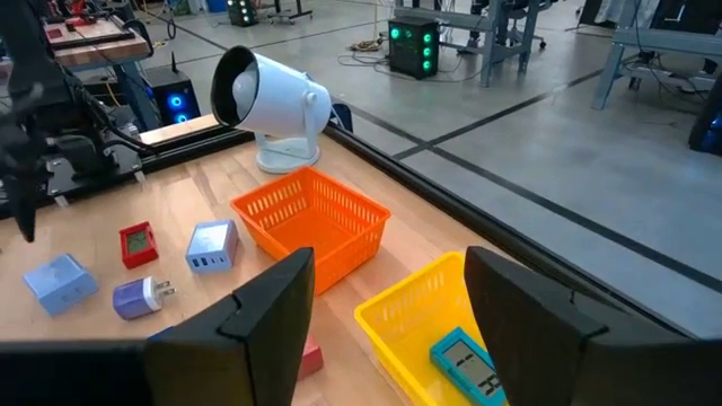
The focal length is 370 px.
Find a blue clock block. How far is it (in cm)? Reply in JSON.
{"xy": [214, 240], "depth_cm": 40.8}
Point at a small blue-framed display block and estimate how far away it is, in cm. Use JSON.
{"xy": [447, 364], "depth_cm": 28.6}
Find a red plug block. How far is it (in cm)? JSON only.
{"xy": [311, 361], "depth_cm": 29.4}
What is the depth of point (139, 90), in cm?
179.3
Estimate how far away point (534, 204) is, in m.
1.838
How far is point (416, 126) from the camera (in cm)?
266.2
